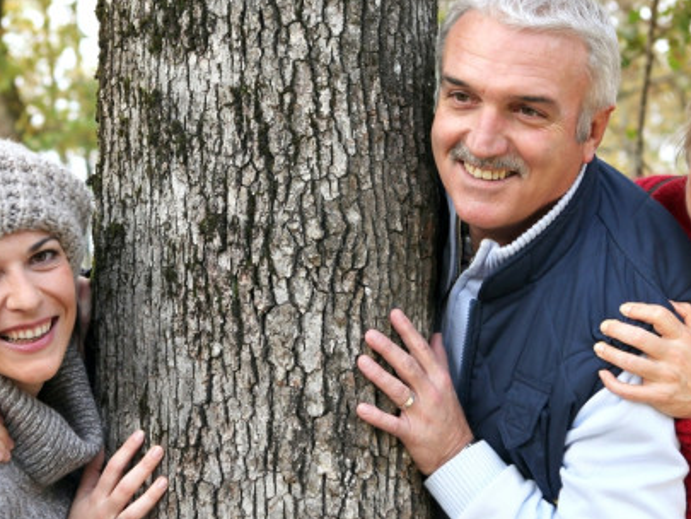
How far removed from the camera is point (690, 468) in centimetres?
228

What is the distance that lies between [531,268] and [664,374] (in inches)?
14.0

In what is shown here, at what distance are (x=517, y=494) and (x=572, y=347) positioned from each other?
12.7 inches

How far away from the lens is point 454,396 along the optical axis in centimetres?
238

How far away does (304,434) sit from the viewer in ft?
7.51

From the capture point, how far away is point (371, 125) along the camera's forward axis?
93.5 inches

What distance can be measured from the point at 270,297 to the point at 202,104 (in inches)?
16.9

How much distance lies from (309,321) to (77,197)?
0.60m

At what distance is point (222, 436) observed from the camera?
230 centimetres

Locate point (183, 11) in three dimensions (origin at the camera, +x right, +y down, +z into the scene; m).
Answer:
(-0.34, -0.52, 2.34)

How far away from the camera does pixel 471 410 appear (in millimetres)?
2417

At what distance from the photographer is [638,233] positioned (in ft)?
8.13

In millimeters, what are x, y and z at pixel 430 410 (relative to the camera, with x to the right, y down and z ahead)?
(178, 317, 2325)

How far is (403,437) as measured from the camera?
91.3 inches

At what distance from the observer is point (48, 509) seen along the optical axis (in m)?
2.42

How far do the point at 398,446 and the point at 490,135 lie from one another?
68 cm

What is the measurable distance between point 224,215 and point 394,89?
465mm

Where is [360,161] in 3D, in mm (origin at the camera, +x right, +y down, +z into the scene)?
(32, -207, 2358)
